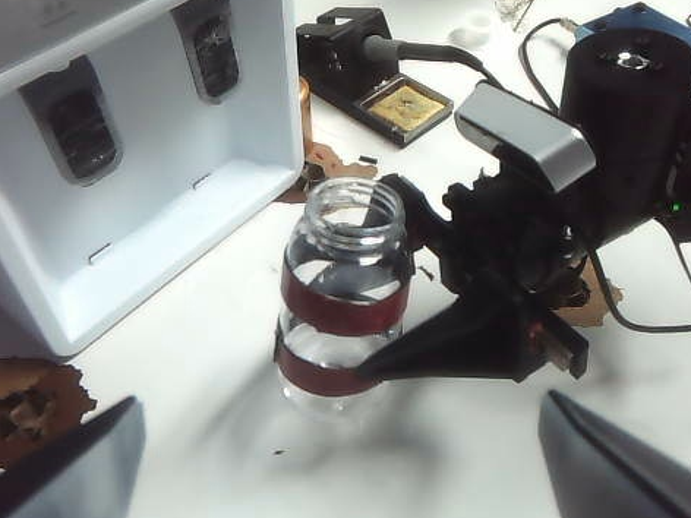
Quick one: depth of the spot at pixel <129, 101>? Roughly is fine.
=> About 42 centimetres.
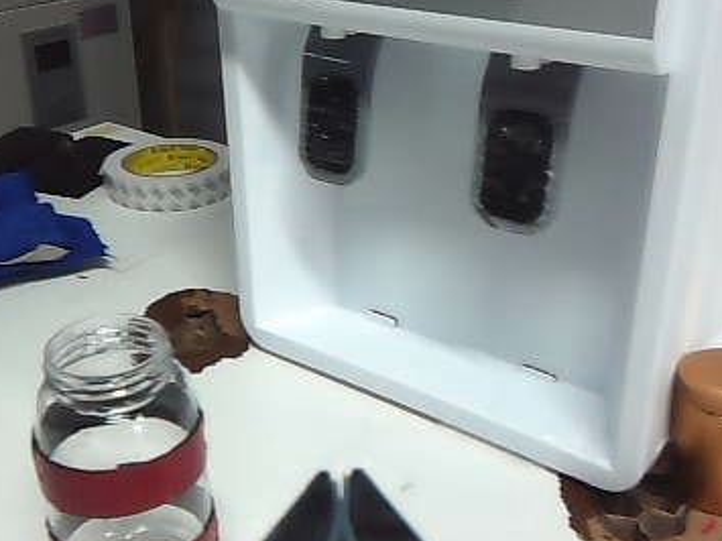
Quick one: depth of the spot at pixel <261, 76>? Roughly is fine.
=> About 47 centimetres.
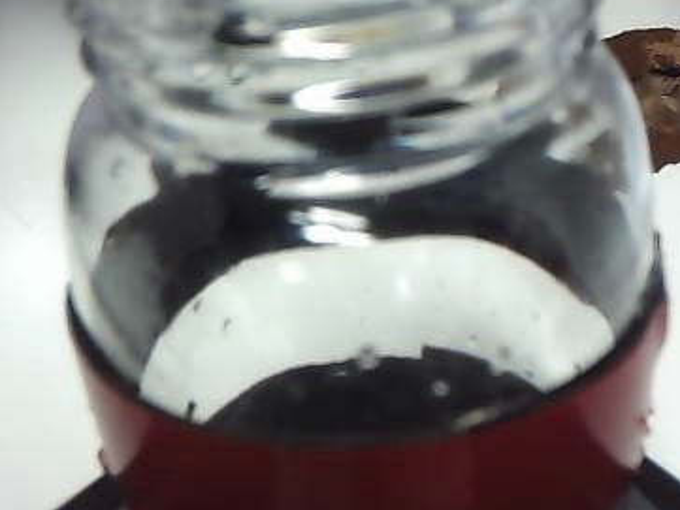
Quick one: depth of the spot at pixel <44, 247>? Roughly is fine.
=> About 26 centimetres.
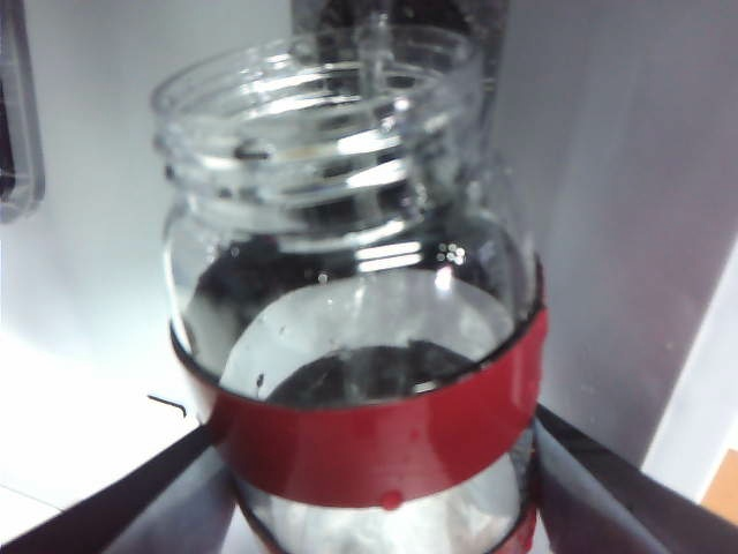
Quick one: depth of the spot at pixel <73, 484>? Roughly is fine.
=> About 19 centimetres.
